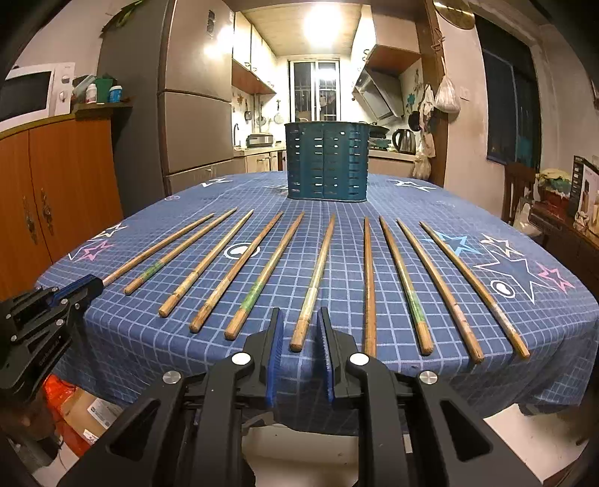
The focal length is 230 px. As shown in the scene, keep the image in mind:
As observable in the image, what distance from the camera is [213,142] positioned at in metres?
1.003

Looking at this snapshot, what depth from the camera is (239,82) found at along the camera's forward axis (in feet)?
6.857

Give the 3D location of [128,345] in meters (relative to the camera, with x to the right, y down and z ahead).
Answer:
(-0.120, 0.064, 0.121)

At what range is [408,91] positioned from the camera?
1514 millimetres

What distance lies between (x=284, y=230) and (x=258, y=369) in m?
0.208

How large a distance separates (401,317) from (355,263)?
2.93 inches

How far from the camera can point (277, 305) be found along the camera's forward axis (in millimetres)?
150

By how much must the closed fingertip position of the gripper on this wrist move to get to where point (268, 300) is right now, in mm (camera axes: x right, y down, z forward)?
(-21, -6, 25)

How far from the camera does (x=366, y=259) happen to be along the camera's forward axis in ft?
0.641

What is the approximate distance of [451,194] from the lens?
52.4cm

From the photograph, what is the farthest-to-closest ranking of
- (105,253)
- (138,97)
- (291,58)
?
(291,58), (138,97), (105,253)

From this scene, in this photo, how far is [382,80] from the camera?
1627 mm

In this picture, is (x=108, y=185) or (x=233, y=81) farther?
(x=233, y=81)

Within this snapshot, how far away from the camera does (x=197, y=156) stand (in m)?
0.896

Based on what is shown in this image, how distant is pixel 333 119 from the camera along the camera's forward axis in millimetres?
3075

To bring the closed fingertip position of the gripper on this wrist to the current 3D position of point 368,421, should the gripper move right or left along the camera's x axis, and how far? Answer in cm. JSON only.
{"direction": "right", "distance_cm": 1.8}

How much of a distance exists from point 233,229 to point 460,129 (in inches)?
61.17

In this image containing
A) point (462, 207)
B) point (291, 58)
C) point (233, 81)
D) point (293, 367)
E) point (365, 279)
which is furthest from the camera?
point (291, 58)

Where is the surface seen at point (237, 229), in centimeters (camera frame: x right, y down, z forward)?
(-7.4, -3.1, 27.1)

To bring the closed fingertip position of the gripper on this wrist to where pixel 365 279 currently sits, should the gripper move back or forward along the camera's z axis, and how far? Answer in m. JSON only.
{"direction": "forward", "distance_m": 0.039}

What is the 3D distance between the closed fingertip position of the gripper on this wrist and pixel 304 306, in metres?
0.012

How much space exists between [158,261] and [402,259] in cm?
23.4

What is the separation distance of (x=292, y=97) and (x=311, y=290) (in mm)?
3721

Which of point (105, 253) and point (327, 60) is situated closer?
point (105, 253)

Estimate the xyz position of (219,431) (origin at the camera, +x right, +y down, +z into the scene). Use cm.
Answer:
(-2.0, 4.5, 4.4)

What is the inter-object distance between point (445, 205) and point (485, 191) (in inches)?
52.06

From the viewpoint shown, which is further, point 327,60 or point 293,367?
point 327,60
